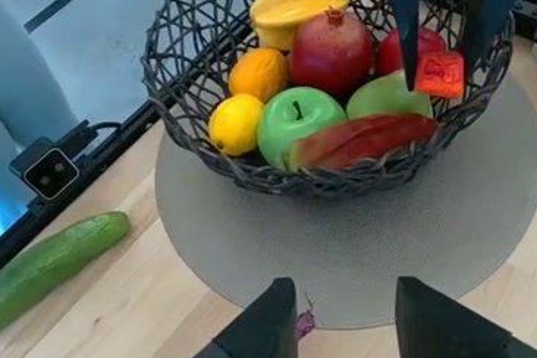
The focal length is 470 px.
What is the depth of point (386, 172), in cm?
35.6
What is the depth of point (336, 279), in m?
0.402
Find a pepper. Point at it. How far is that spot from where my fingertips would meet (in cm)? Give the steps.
Where the fingertips would meet: pixel (352, 305), depth ≈ 10.9 cm
Pepper: pixel (369, 137), depth ≈ 35.6 cm
Ahead = object depth - fingertip depth = 35.6 - 10.9 = 24.7 cm
Right of the fingertips ≈ 3.7 cm
Down from the fingertips ≈ -8.5 cm
Total distance = √(ahead² + right² + down²) = √(24.7² + 3.7² + (-8.5)²) = 26.4 cm
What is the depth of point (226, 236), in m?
0.436
